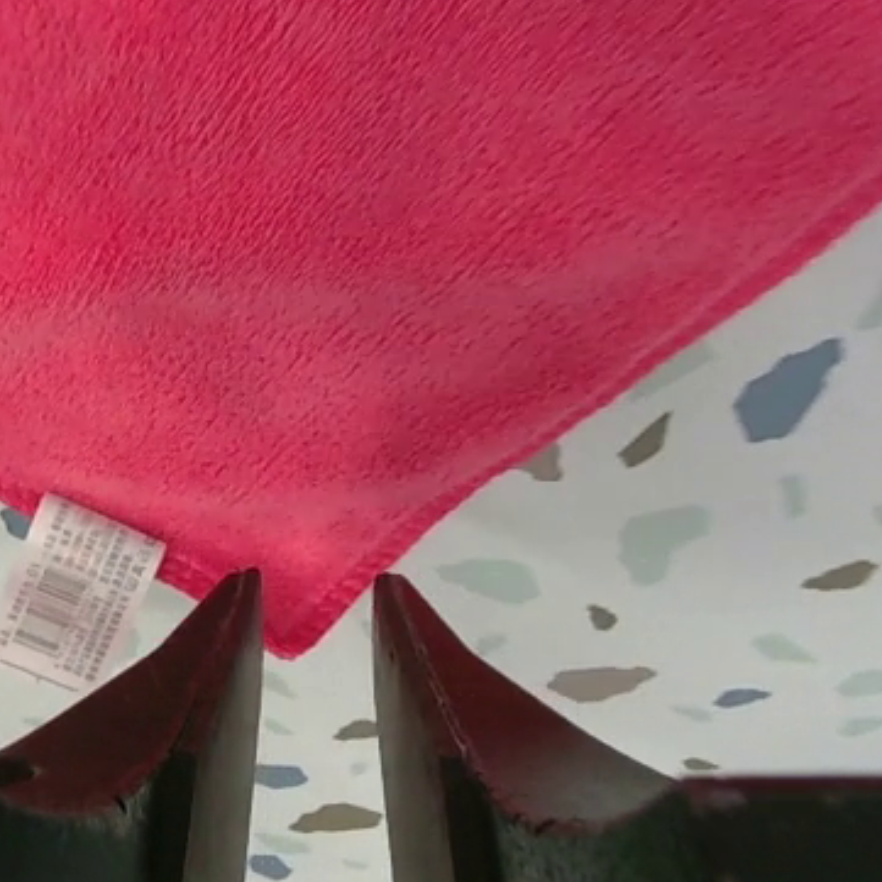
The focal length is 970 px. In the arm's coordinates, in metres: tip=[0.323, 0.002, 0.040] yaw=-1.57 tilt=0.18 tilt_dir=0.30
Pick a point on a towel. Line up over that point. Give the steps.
Towel: pixel (230, 211)
Spot straight below the gripper: (323, 472)
Gap right in the image ≈ -0.014 m
Gap up in the image ≈ 0.048 m
Image right, in the arm's axes = (cos(yaw), sin(yaw)) = (cos(-1.57), sin(-1.57)) = (0.001, -1.000)
Image up, in the arm's axes = (-sin(yaw), cos(yaw)) = (1.000, 0.001)
Move = gap right × image right + gap up × image up = -0.014 × (0.001, -1.000) + 0.048 × (1.000, 0.001) = (0.048, 0.014) m
New position = tip + move = (0.323, 0.002) + (0.048, 0.014) = (0.371, 0.016) m
Length of the move = √(0.048² + 0.014²) = 0.050 m
Lined up before moving (within 0.02 m)? 0.050 ≥ 0.02, so no
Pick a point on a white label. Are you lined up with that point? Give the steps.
White label: pixel (76, 590)
Spot straight below the gripper: (323, 472)
Gap right in the image ≈ -0.048 m
Gap up in the image ≈ -0.028 m
Image right, in the arm's axes = (cos(yaw), sin(yaw)) = (cos(-1.57), sin(-1.57)) = (0.001, -1.000)
Image up, in the arm's axes = (-sin(yaw), cos(yaw)) = (1.000, 0.001)
Move = gap right × image right + gap up × image up = -0.048 × (0.001, -1.000) + (-0.028) × (1.000, 0.001) = (-0.028, 0.048) m
New position = tip + move = (0.323, 0.002) + (-0.028, 0.048) = (0.295, 0.050) m
Length of the move = √((-0.028)² + 0.048²) = 0.056 m
Lined up (within 0.02 m)? 0.056 ≥ 0.02, so no
